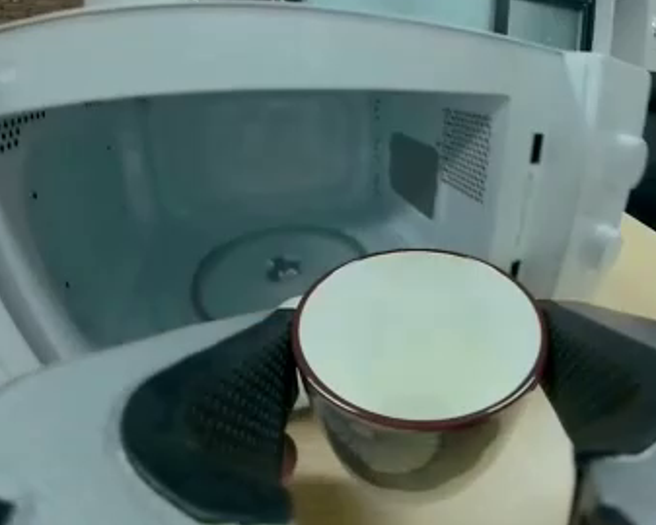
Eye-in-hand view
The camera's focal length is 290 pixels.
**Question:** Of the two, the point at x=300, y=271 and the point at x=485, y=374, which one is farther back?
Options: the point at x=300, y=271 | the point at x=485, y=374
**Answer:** the point at x=300, y=271

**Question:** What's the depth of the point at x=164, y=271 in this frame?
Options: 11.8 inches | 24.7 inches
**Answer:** 11.8 inches

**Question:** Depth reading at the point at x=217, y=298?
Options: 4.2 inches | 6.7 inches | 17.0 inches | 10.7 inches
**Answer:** 10.7 inches

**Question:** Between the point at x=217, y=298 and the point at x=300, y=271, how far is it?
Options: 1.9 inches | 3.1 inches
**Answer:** 3.1 inches

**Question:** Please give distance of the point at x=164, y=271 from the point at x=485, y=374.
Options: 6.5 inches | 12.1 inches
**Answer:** 12.1 inches

